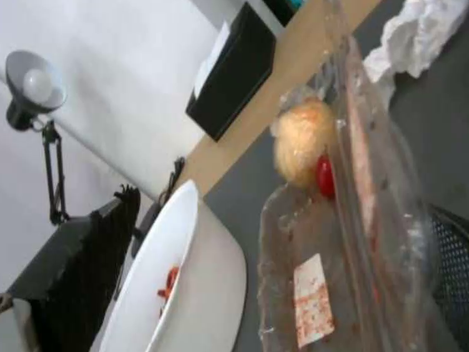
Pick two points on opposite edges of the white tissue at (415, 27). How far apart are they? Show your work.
Actual span ≈ 4.6 cm
Opposite edges: (398, 15), (442, 46)
Span in the image = √((442 - 398)² + (46 - 15)²) = 54 px
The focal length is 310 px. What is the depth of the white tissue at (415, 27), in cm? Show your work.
Distance from the camera = focal length × actual span / span in the image = 310 × 4.6 / 54 = 26.4 cm
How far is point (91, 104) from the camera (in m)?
0.945
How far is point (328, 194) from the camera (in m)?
0.300
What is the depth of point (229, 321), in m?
0.332
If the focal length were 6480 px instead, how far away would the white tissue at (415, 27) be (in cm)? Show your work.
Distance from the camera = focal length × actual span / span in the image = 6480 × 4.6 / 54 = 552.0 cm
